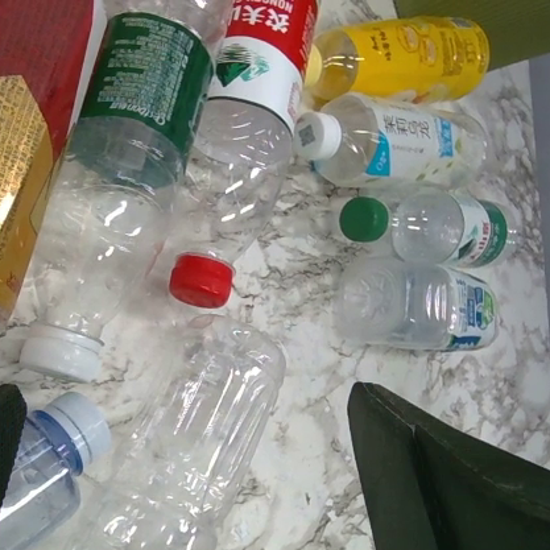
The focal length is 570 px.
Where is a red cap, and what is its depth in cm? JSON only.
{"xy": [201, 277], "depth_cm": 29.0}
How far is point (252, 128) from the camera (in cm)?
29.8
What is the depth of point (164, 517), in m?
0.310
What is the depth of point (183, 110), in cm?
25.9
